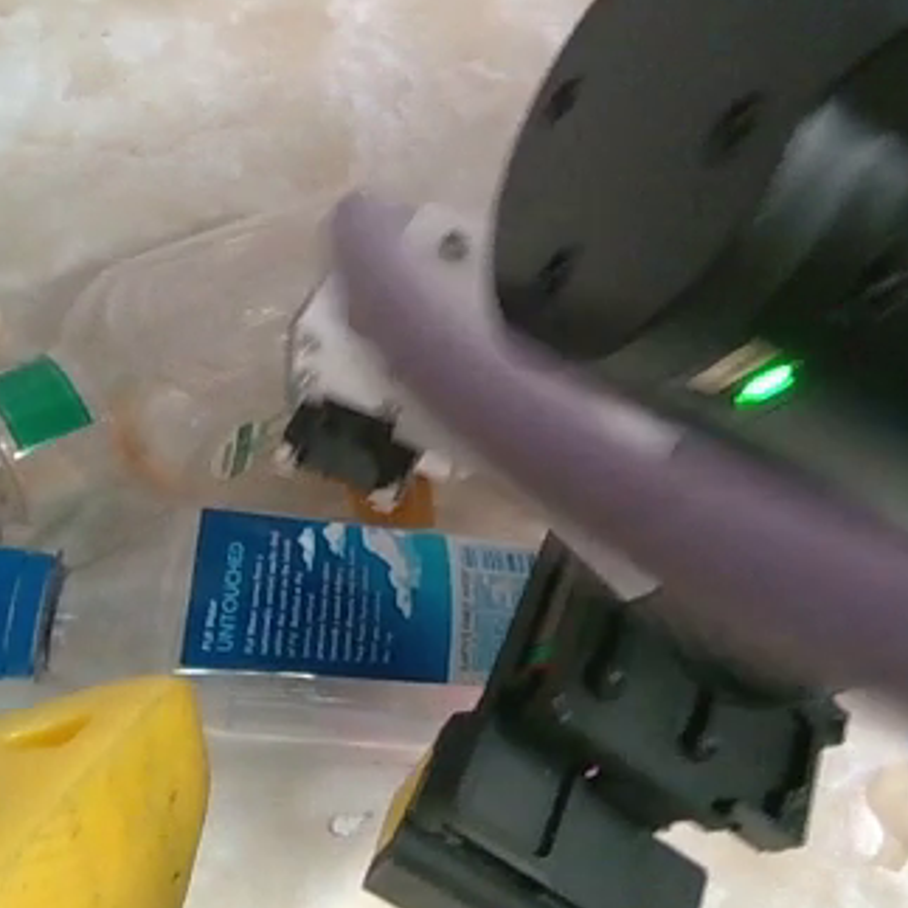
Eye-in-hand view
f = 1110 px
From the camera's view, is it false that the blue-capped bottle at pixel 321,628 is to the left of the gripper?

no

When laying out callouts, which side of the blue-capped bottle at pixel 321,628, right or left, is nearer the gripper?

right

